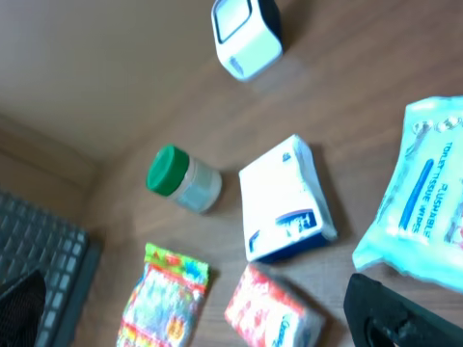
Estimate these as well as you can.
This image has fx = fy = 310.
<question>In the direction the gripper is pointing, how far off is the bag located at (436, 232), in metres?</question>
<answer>0.064 m</answer>
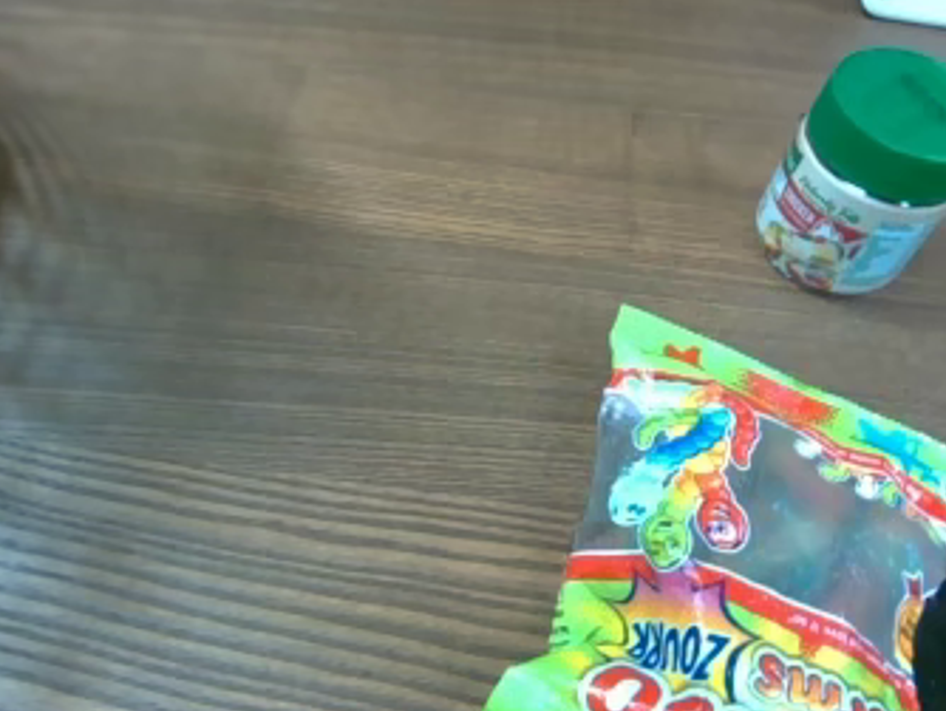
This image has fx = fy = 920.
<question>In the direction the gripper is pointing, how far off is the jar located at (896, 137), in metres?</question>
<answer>0.260 m</answer>
